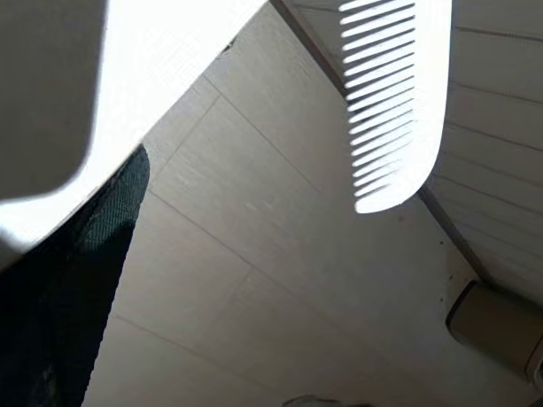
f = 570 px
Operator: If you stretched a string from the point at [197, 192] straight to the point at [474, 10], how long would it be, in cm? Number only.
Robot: 55
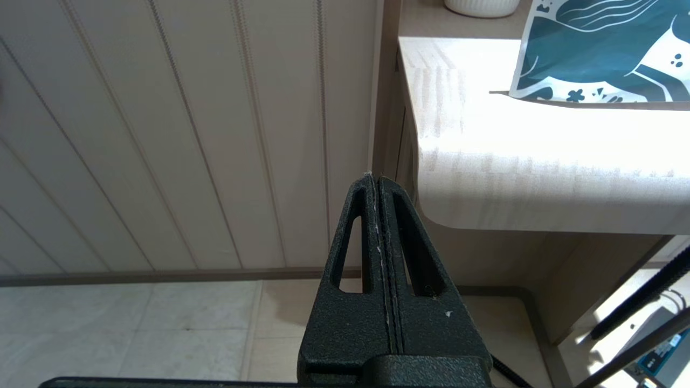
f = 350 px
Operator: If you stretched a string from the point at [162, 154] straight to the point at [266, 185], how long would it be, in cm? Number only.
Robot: 22
